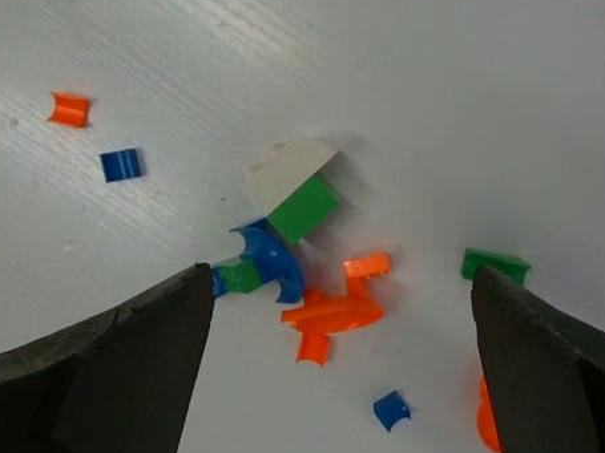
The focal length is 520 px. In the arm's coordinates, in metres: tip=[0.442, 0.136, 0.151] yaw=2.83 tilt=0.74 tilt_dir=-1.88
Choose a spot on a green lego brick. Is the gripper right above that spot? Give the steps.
Green lego brick: at (314, 201)
Where the gripper would land: (351, 212)
Gap right in the image ≈ -0.018 m
Gap up in the image ≈ 0.010 m
Image right, in the arm's axes = (cos(yaw), sin(yaw)) = (cos(2.83), sin(2.83)) = (-0.952, 0.307)
Image up, in the arm's axes = (-sin(yaw), cos(yaw)) = (-0.307, -0.952)
Move = gap right * image right + gap up * image up = -0.018 * (-0.952, 0.307) + 0.010 * (-0.307, -0.952) = (0.014, -0.015) m
Goal = tip + move = (0.442, 0.136) + (0.014, -0.015) = (0.456, 0.121) m
Length of the move = sqrt(0.014^2 + (-0.015)^2) = 0.021 m
Lined up (within 0.02 m)? 0.021 >= 0.02, so no
